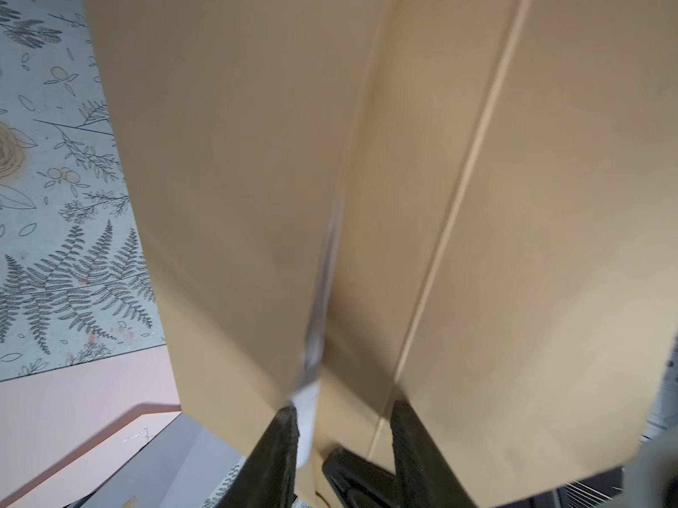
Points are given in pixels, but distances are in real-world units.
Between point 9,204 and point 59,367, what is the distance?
0.127 m

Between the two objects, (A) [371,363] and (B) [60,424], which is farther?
(B) [60,424]

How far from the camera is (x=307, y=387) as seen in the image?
105 mm

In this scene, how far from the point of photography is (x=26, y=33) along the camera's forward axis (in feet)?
0.724

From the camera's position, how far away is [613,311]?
6.1 centimetres

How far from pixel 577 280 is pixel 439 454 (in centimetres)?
5.0

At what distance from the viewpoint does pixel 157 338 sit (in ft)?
0.962

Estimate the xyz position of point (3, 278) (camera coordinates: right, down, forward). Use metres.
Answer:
(-0.252, 0.017, 0.216)

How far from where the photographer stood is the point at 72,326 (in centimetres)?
24.6

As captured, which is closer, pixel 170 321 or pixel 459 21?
pixel 459 21

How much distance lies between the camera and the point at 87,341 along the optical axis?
0.830 ft

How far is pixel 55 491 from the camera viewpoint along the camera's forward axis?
0.778 feet

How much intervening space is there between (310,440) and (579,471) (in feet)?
0.312

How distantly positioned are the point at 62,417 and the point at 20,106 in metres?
0.235

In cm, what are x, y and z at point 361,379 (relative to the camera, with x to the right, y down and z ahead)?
(0.8, 4.0, 9.6)

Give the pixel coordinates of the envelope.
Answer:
[237, 175]

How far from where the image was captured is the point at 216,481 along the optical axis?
1.135 ft

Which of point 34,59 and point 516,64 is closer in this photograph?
point 516,64
